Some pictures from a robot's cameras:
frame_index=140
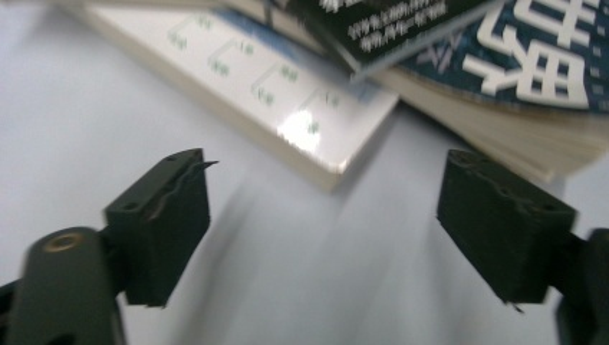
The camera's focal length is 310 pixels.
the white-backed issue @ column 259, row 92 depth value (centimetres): 12.0
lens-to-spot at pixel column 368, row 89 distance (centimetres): 12.2
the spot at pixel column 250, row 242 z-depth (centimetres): 11.3
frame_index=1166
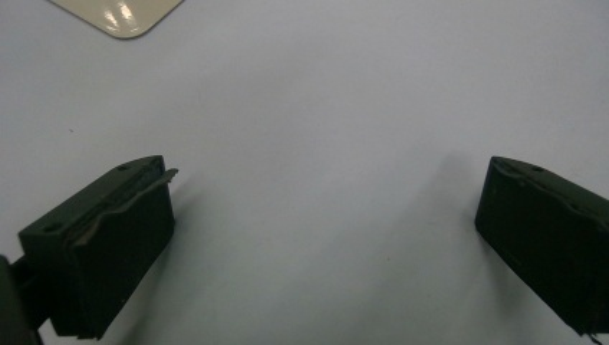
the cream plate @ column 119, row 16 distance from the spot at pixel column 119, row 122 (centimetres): 5.1
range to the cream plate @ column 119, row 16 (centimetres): 12.7
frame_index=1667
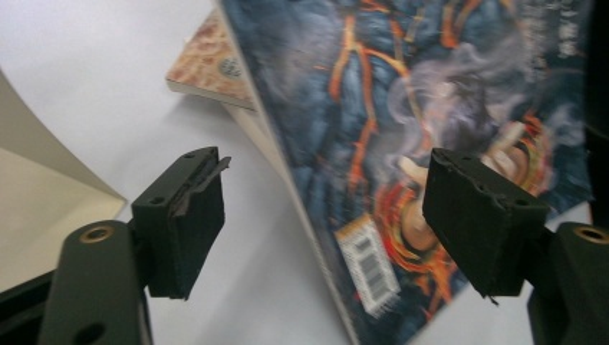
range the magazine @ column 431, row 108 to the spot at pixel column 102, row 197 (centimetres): 17.1
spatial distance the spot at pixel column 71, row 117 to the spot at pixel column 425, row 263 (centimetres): 21.4
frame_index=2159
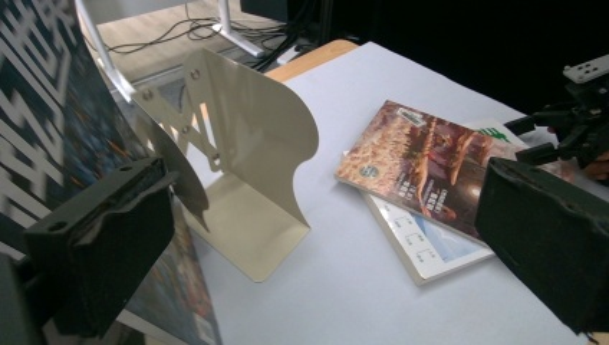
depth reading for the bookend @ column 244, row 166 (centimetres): 36.6
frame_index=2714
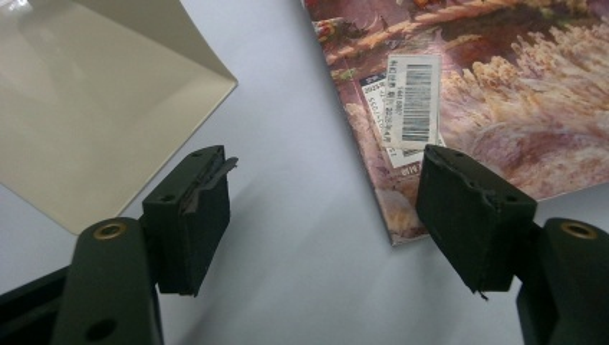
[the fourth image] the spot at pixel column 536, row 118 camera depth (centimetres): 45.3
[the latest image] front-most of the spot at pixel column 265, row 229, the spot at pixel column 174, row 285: spot at pixel column 174, row 285
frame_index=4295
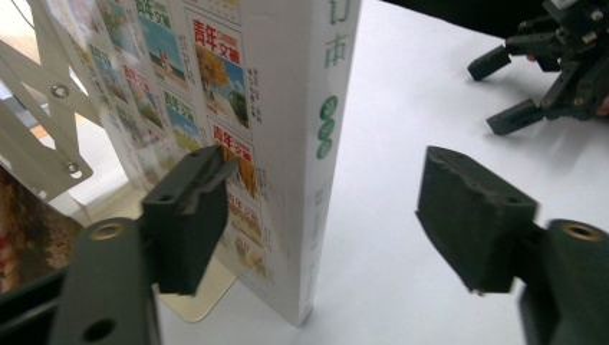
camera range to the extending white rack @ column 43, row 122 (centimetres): 20.2
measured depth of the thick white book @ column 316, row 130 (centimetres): 8.1
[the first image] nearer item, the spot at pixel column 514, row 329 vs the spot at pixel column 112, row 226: spot at pixel column 112, row 226
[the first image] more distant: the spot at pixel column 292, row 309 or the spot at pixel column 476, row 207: spot at pixel column 292, row 309
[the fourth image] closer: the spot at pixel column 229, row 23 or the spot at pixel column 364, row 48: spot at pixel column 364, row 48
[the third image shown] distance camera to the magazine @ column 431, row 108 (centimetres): 14.9
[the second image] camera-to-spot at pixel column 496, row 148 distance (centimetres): 10.6
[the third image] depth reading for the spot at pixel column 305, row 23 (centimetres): 12.5
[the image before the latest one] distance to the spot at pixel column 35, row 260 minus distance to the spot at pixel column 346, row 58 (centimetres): -3.4
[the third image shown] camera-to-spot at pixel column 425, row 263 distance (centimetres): 15.1
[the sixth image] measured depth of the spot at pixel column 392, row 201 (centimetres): 25.3
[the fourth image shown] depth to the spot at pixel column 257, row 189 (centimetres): 38.3
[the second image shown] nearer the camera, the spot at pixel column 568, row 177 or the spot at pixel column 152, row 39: spot at pixel column 568, row 177
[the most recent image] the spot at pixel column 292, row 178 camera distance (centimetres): 10.4
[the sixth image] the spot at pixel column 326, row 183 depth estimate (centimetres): 11.0
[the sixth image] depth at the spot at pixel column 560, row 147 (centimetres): 29.3
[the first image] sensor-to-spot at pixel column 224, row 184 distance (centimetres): 12.2
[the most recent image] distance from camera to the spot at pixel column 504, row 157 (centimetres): 28.5
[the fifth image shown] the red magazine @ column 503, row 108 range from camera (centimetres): 12.1
